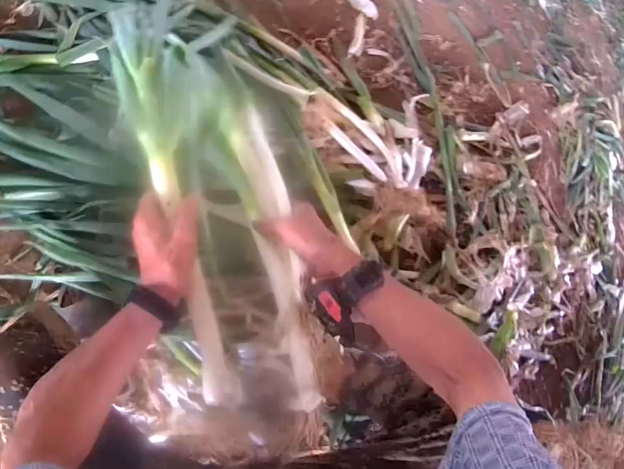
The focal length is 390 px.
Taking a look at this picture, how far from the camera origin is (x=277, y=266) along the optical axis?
1.586 ft

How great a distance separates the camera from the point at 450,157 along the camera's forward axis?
1037 millimetres

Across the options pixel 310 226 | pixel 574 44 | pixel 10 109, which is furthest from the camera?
pixel 574 44

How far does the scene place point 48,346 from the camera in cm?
32.9

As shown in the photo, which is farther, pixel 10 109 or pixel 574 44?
pixel 574 44

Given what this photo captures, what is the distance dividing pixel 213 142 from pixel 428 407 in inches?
20.89

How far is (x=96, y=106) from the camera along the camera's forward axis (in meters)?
0.712

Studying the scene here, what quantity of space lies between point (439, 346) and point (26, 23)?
3.617 ft

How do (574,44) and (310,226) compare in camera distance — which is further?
(574,44)

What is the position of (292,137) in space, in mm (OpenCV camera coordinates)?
(-39, -205, 809)

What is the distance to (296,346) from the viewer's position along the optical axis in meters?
0.434

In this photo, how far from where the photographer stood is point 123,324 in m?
0.337

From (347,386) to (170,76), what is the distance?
2.037 ft

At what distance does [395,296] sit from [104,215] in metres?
0.580

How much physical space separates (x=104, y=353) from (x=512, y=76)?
5.162 ft

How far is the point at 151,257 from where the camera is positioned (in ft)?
1.241

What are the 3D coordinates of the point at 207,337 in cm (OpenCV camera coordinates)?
(-10.8, 11.3, 40.0)

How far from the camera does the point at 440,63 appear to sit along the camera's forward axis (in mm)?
1143

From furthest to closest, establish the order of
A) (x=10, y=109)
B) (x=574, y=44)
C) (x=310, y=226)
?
1. (x=574, y=44)
2. (x=10, y=109)
3. (x=310, y=226)

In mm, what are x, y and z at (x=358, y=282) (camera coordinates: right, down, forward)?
(55, 56, 449)

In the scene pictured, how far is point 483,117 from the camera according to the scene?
1166 millimetres

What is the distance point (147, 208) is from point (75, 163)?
428 mm
